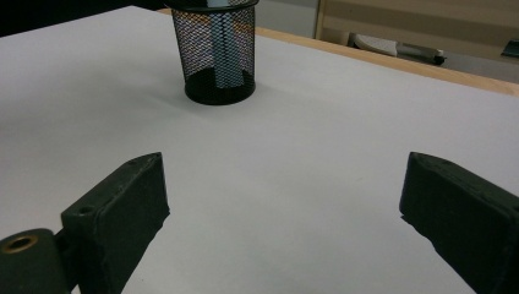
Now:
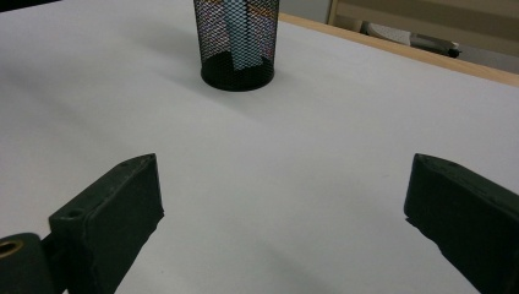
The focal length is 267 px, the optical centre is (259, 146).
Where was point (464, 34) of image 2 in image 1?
[446, 42]
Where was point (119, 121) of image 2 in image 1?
[104, 139]
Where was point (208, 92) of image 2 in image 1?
[192, 107]
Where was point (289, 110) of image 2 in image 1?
[271, 121]
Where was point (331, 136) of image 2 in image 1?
[311, 145]
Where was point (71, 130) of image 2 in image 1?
[56, 149]
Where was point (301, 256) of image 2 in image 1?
[280, 263]
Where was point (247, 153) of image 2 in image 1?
[229, 165]
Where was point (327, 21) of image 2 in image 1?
[314, 34]
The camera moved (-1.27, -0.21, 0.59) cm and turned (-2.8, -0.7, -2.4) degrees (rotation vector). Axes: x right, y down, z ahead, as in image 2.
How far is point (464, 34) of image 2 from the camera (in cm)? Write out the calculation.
In image 1: (446, 42)
Lens distortion: small
Corrected for the turn = (446, 42) rotated by (2.8, 0.7, 2.4) degrees = (459, 34)
Parallax in x = 459 - 464 = -5 px, too small to triangulate
Depth: about 112.3 cm
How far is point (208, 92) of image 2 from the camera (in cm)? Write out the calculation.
In image 1: (192, 107)
Lens distortion: small
Corrected for the turn = (192, 107) rotated by (2.8, 0.7, 2.4) degrees = (197, 91)
Parallax in x = 197 - 208 = -11 px
Pixels from centre = 197 - 259 = -62 px
Depth = (focal length * move right - pixels from centre * move ahead) / parallax = (267 * (-1.27) - (-62) * 0.59) / (-11) = (-339.09 - (-36.58)) / (-11) = -302.51 / (-11) = 27.5 cm
